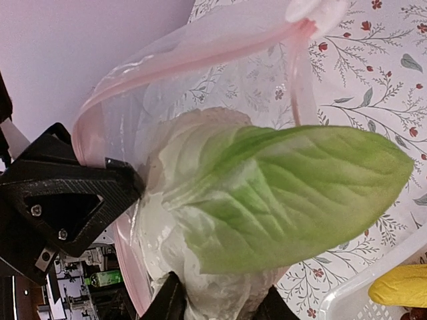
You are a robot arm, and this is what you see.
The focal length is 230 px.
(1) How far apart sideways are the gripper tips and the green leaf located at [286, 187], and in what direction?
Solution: Estimate: 20 millimeters to the right.
